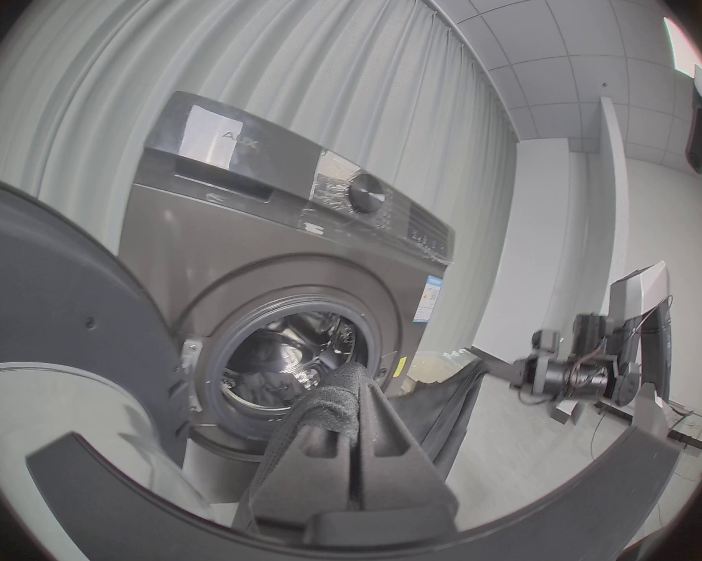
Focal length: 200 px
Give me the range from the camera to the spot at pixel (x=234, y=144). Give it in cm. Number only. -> 18.9
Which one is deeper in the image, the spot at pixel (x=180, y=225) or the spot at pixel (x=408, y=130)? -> spot at pixel (x=408, y=130)
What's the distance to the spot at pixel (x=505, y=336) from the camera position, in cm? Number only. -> 200.9
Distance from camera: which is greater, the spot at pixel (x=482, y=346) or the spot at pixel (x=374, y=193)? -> spot at pixel (x=482, y=346)
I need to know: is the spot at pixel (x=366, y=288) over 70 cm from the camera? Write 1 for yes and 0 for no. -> 0
